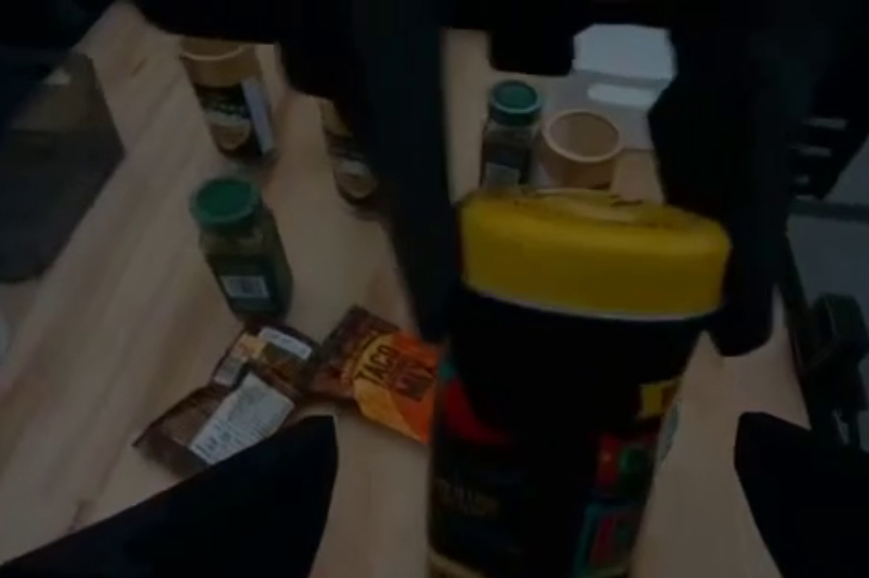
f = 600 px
Q1. Which of the brown packet @ (235,409) or the green lid @ (227,201) sits with a smaller gap to the image's lower border?
A1. the brown packet

Q2. Turn the photo upside down with a half-turn. Is the yellow lid @ (583,251) then to the left or right of the brown packet @ (235,409)?
A2. left

Q3. Stretching a string straight from the camera to each, which of the yellow lid @ (583,251) or the brown packet @ (235,409) needs more string?
A3. the brown packet

Q4. Would an arrow drawn from the gripper pointing toward the green lid @ (227,201) aim to the left or right?
A4. left

Q5. The brown packet @ (235,409) is not as close as the yellow lid @ (583,251) to which side edge of the photo, right or left?
A5. right

Q6. If a marble started at the green lid @ (227,201) and rolled straight toward the left edge of the photo, would it cross the photo's centre line?
A6. no

